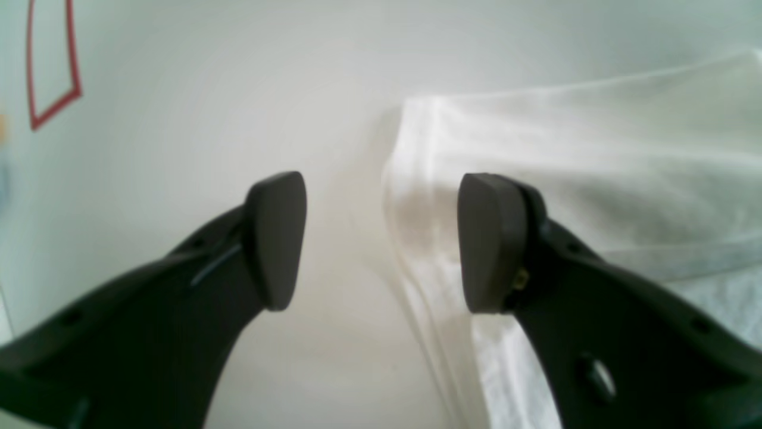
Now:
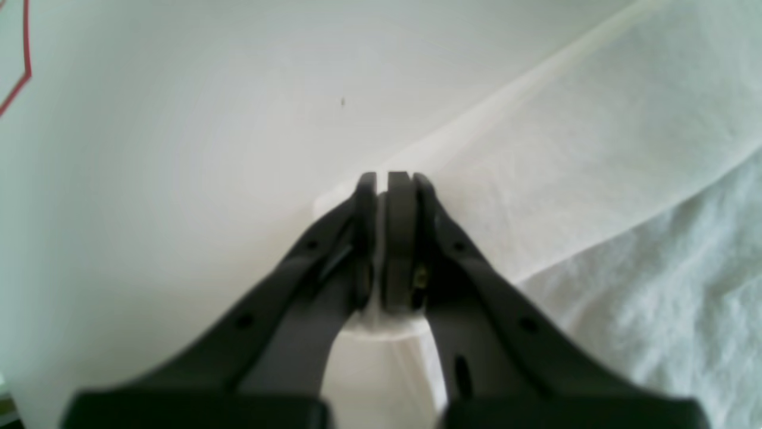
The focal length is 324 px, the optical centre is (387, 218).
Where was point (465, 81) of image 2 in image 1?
hidden
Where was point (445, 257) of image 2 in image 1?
on the gripper
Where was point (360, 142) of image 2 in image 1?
[413, 241]
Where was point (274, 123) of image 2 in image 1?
[331, 206]
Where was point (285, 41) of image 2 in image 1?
[350, 130]
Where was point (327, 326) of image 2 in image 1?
on the gripper
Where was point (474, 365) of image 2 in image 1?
on the gripper
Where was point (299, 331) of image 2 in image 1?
on the gripper
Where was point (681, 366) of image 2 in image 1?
out of view
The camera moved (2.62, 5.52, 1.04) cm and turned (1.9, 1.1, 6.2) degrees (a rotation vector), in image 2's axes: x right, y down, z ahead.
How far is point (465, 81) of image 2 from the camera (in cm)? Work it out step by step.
Same point in image 1: hidden, so can't triangulate
Depth ≈ 14.6 cm
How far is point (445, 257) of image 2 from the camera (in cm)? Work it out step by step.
Same point in image 1: it moves with the camera, so can't triangulate
Depth ≈ 8.3 cm
